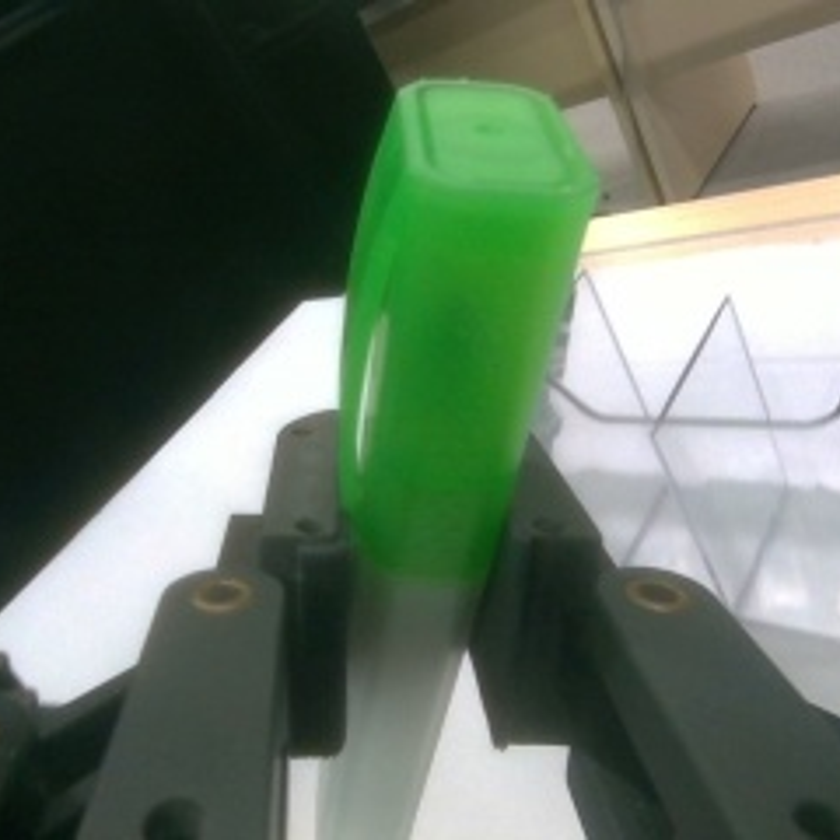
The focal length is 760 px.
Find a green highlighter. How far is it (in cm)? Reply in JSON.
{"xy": [484, 187], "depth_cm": 6.0}
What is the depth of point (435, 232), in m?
0.061
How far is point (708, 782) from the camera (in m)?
0.049
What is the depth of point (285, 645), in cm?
6.7
